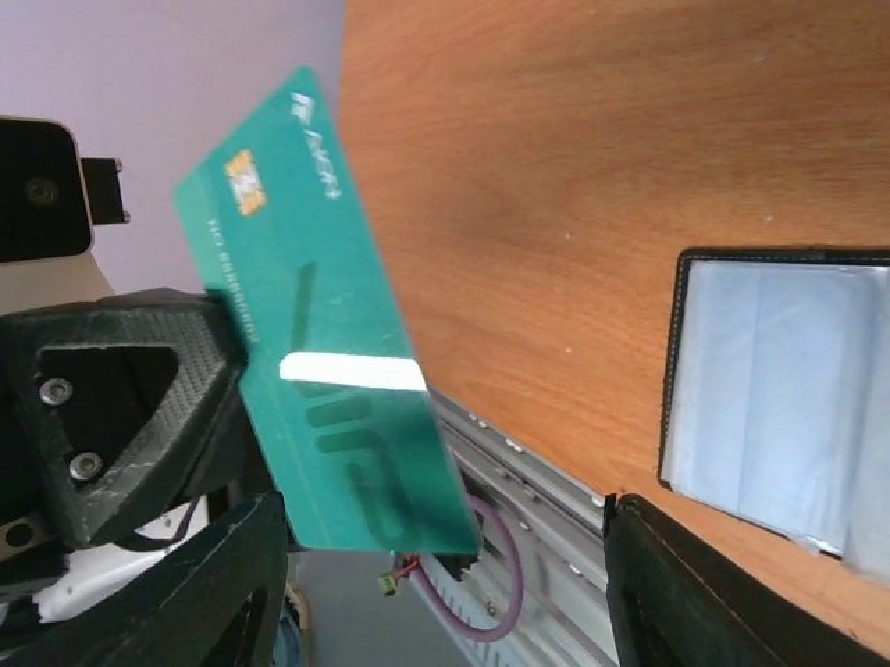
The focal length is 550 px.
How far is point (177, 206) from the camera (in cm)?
11.9
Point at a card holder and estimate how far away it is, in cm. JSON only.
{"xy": [776, 427], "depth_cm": 18.9}
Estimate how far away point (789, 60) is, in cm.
19.3
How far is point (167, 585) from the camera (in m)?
0.063
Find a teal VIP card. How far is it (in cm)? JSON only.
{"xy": [280, 236], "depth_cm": 10.1}
